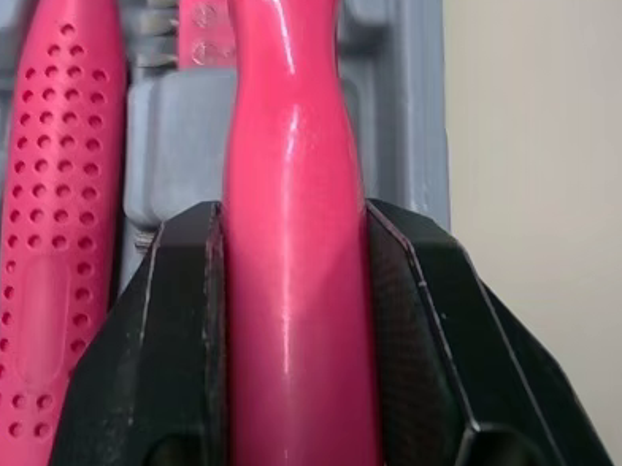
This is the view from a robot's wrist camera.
1. What distance separates the dotted pink screwdriver at (48, 241) from the camera? In cm, please. A rough figure will do. Tell me briefly.
That's 10 centimeters.
2. What distance separates the steel-shafted pink hammer at (295, 116) from the camera? In cm, please. A rough figure will do. Tell me briefly.
That's 9 centimeters.
3. What distance separates the point at (226, 11) from the camera? In cm, please. A rough figure will do. Tell me briefly.
That's 11 centimeters.
4. What distance separates the point at (372, 335) from the camera? In cm, please. A rough figure will do. Tell me briefly.
That's 8 centimeters.
5. What distance separates the point at (281, 91) from the camera? In cm, please. A rough figure will do. Tell me briefly.
That's 9 centimeters.
6. What distance separates the point at (351, 447) from the camera? In cm, please. A rough figure will do. Tell me briefly.
That's 8 centimeters.
